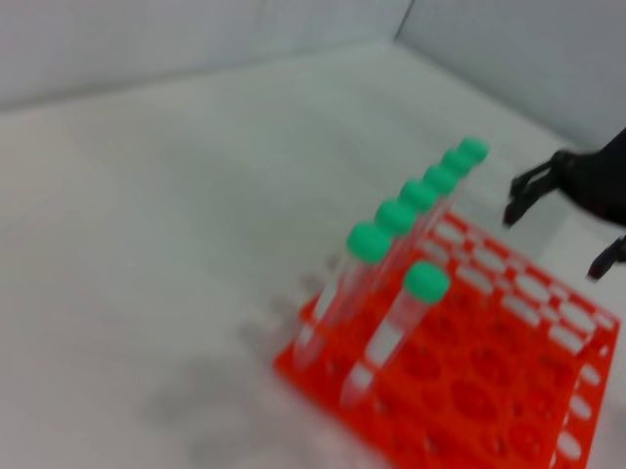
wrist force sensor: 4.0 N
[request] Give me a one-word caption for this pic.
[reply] Tubes
[request] How far is the spot at pixel (322, 333) from me, looking through this camera?
[reply] roughly 32.2 cm
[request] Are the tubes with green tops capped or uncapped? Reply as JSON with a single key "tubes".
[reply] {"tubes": "capped"}
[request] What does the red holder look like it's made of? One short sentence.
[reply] It looks like it's made of plastic.
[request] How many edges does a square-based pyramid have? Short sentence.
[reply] A square-based pyramid has 8 edges.
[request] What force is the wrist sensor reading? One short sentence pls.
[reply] The wrist force sensor reads 4.0 N.
[request] Please tell me the depth of the pale desk located at (147, 244) as seen from the camera.
[reply] roughly 40.5 cm
